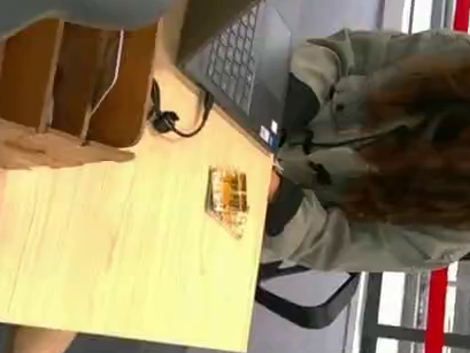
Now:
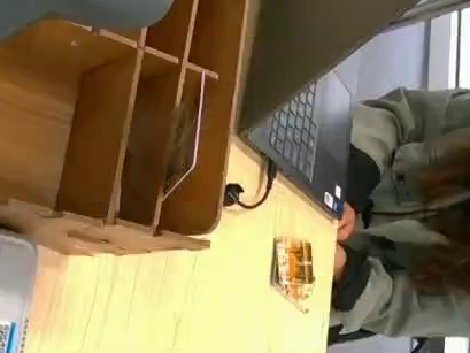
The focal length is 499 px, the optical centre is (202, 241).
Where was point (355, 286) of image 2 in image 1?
[289, 219]
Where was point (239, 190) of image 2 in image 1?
[175, 118]
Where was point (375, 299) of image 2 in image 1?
[306, 230]
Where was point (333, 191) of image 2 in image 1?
[269, 126]
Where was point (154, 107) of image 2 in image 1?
[85, 28]
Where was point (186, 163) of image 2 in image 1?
[112, 76]
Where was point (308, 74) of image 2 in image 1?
[239, 6]
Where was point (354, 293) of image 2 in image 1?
[285, 219]
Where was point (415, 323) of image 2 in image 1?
[345, 257]
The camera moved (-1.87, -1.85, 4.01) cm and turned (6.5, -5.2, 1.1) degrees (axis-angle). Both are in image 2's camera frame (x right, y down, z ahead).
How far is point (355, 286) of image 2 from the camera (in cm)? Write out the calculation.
Same point in image 1: (289, 219)
Lens distortion: small
Corrected for the turn = (289, 219) rotated by (-6.5, 5.2, -1.1) degrees = (337, 274)
Shift in x = 337 - 355 = -18 px
Pixels from centre = 337 - 202 = 135 px
Depth = (focal length · move right - pixels from centre · move ahead) / shift = (499 · (-1.87) - 135 · 4.01) / (-18) = (-933.13 - 541.35) / (-18) = -1474.48 / (-18) = 81.9 cm
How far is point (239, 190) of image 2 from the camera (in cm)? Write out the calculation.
Same point in image 1: (175, 118)
Lens distortion: small
Corrected for the turn = (175, 118) rotated by (-6.5, 5.2, -1.1) degrees = (219, 177)
Shift in x = 219 - 239 = -20 px
Pixels from centre = 219 - 202 = 17 px
Depth = (focal length · move right - pixels from centre · move ahead) / shift = (499 · (-1.87) - 17 · 4.01) / (-20) = (-933.13 - 68.17) / (-20) = -1001.3 / (-20) = 50.1 cm
